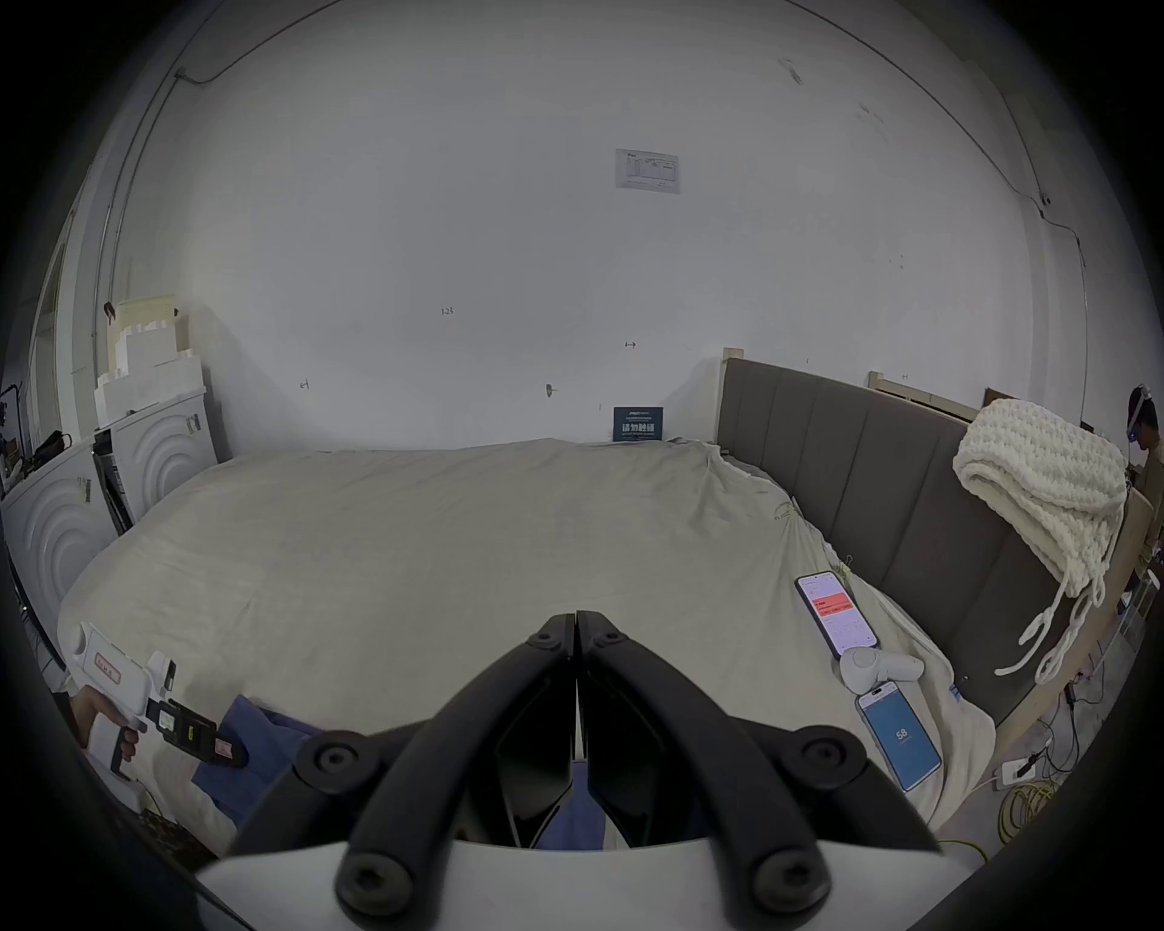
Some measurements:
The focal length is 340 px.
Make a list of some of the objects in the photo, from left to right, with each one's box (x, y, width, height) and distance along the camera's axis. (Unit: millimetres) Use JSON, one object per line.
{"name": "dark blue sign", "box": [612, 407, 51, 35], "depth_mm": 1203}
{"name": "white paper notice", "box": [617, 150, 63, 43], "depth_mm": 872}
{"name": "smartphone with pink screen", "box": [795, 571, 83, 88], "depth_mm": 367}

